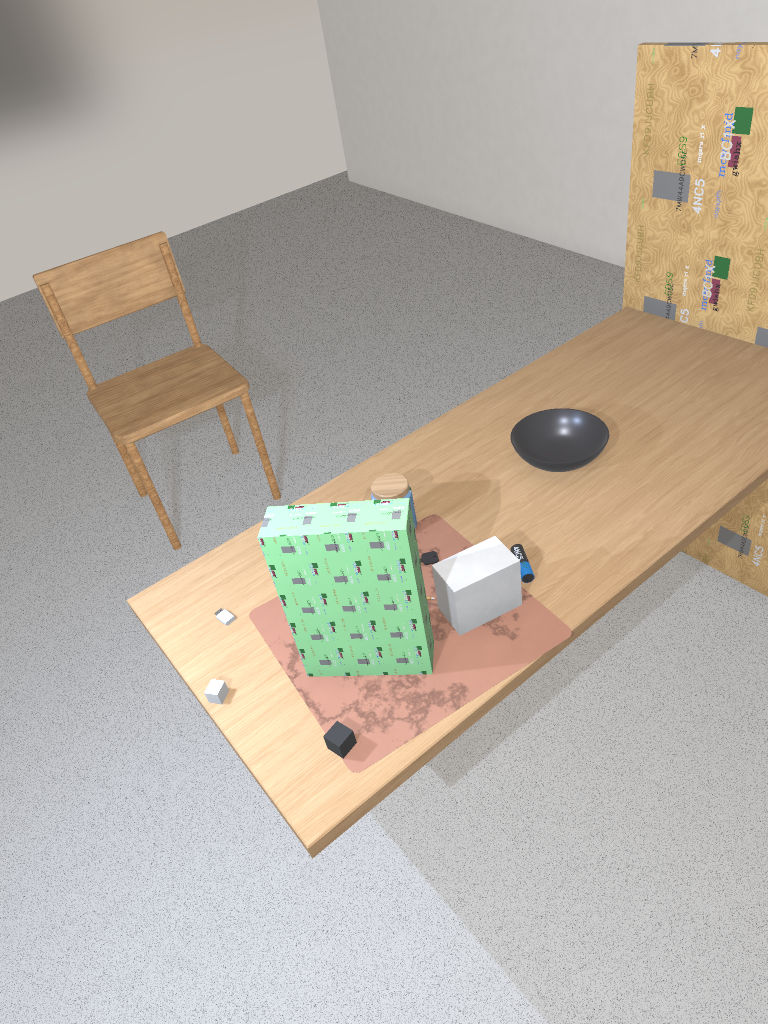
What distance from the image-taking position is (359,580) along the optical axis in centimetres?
91.3

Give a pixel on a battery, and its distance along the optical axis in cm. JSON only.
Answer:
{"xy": [524, 563], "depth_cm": 113.4}

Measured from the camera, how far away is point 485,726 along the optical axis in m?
1.721

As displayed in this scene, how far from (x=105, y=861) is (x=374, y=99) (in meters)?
4.665

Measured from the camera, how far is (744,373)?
147.7 cm

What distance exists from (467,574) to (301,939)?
895 mm

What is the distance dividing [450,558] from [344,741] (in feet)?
0.990

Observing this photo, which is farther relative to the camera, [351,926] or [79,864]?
[79,864]

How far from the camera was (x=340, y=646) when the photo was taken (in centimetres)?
100.3

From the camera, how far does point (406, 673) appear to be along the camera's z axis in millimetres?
1029

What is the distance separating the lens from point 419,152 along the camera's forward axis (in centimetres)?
453.4

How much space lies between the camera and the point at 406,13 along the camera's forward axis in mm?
4050

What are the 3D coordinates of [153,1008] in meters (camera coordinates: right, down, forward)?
(-0.438, 0.944, 1.371)

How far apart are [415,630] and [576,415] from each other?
629mm

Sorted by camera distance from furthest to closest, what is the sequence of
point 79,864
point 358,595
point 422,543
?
point 79,864
point 422,543
point 358,595

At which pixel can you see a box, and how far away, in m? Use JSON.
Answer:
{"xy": [351, 586], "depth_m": 0.921}

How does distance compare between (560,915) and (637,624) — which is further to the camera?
(637,624)

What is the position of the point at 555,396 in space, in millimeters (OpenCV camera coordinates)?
(362, -244, 1521)

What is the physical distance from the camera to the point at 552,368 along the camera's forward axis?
1.609 meters
